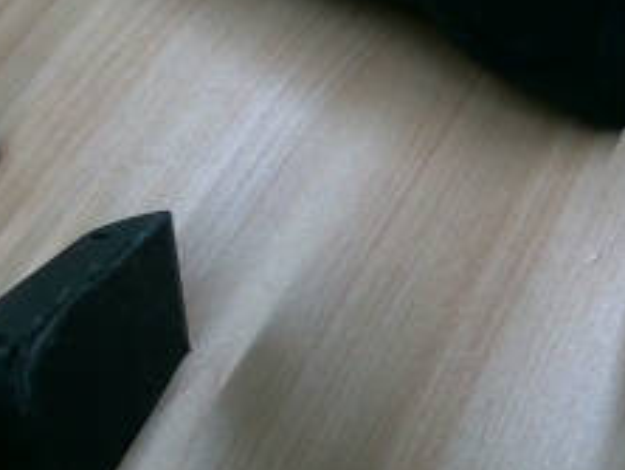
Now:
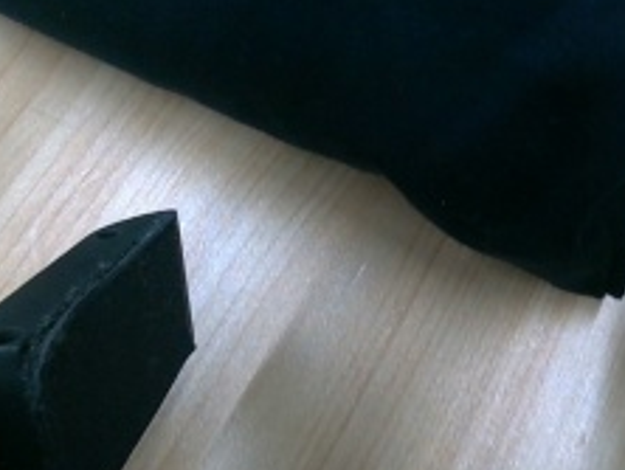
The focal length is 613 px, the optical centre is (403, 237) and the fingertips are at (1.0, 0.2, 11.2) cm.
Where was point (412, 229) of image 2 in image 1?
[445, 75]
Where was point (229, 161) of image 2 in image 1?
[268, 22]
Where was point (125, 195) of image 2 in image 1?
[170, 51]
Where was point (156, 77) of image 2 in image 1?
out of view
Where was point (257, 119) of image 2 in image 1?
out of view
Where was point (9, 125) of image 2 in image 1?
out of view
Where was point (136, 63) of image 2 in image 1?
out of view
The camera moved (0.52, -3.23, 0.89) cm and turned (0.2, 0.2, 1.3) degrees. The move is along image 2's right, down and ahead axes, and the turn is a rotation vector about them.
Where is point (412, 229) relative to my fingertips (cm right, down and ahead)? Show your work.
In image 1: (445, 75)
Lens distortion: small
Without the rotation = (445, 75) rotated by (-0.2, -0.2, -1.3) degrees = (439, 76)
Disparity in y = 76 - 229 = -153 px
Pixels from centre = 76 - 237 = -161 px
Depth = (focal length × move down - pixels from centre × move ahead) / disparity = (613 × (-3.23) - (-161) × 0.89) / (-153) = (-1979.99 - (-143.29)) / (-153) = -1836.7 / (-153) = 12.0 cm
Right of the camera = (x - centre x) × depth / focal length = (412 - 403) × 12.0 / 613 = 0.2 cm
Down from the camera = (y - centre y) × depth / focal length = (229 - 237) × 12.0 / 613 = -0.2 cm
Offset = (right, down, depth) - fingertips = (0.2, -0.2, 12.0) - (1.0, 0.2, 11.2) = (-0.8, -0.4, 0.8) cm
Would closing now pinch that exact spot? maybe
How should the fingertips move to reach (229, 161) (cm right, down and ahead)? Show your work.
In image 1: (268, 22)
Lens distortion: small
Without the rotation = (268, 22) rotated by (-0.2, -0.2, -1.3) degrees = (261, 27)
Disparity in y = 27 - 161 = -134 px
Pixels from centre = 27 - 237 = -210 px
Depth = (focal length × move down - pixels from centre × move ahead) / disparity = (613 × (-3.23) - (-210) × 0.89) / (-134) = (-1979.99 - (-186.9)) / (-134) = -1793.09 / (-134) = 13.4 cm
Right of the camera = (x - centre x) × depth / focal length = (229 - 403) × 13.4 / 613 = -3.8 cm
Down from the camera = (y - centre y) × depth / focal length = (161 - 237) × 13.4 / 613 = -1.7 cm
Offset = (right, down, depth) - fingertips = (-3.8, -1.7, 13.4) - (1.0, 0.2, 11.2) = (-4.8, -1.9, 2.2) cm
Would closing now pinch that exact spot? no
